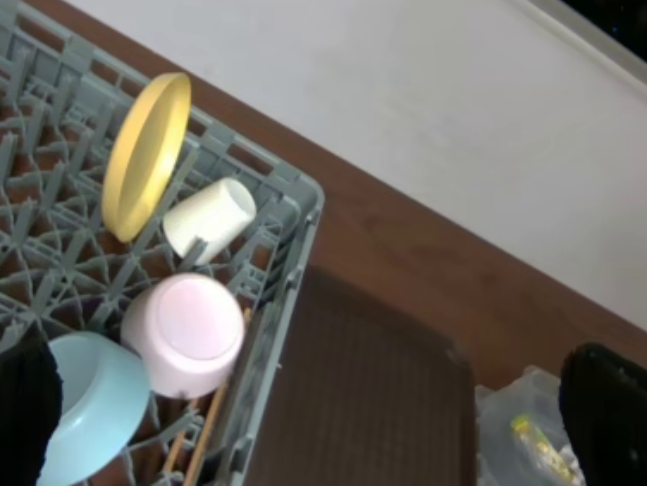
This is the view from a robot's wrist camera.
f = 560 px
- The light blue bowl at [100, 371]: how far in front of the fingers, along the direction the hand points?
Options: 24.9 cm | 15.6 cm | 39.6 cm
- 24.9 cm
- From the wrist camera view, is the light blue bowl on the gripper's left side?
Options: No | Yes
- Yes
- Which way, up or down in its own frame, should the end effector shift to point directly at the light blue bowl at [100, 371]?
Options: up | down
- down
